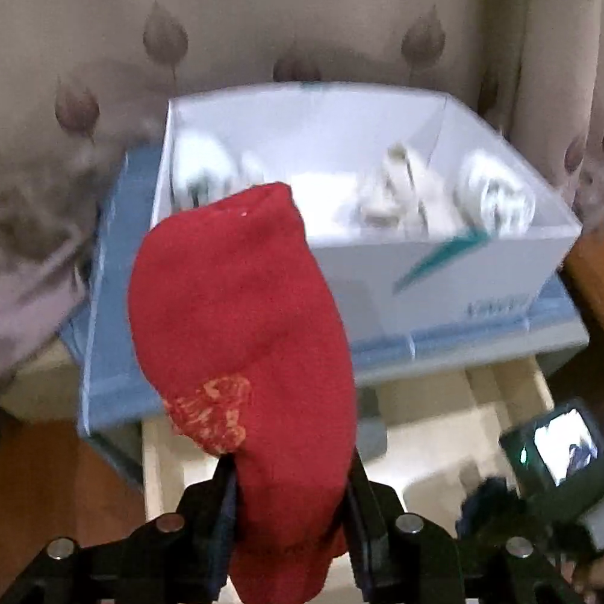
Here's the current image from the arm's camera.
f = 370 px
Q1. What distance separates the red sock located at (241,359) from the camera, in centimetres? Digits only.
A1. 9

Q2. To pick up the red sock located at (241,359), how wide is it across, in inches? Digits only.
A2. 2

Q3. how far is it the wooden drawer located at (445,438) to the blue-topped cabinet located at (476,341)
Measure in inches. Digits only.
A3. 6

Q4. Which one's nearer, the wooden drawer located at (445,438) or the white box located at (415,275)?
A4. white box

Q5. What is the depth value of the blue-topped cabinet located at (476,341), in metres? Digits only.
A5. 0.29

